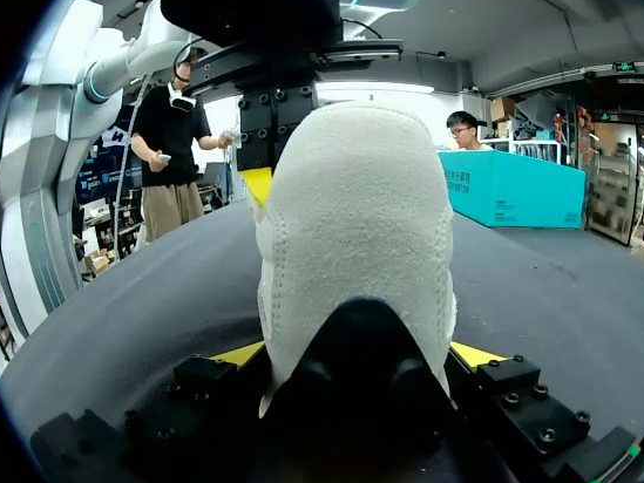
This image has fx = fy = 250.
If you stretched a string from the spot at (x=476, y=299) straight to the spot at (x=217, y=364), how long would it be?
About 0.186 meters.
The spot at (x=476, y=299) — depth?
About 0.166 meters.
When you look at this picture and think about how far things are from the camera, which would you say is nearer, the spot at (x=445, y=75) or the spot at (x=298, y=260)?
The spot at (x=298, y=260).
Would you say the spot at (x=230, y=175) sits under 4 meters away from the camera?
Yes.
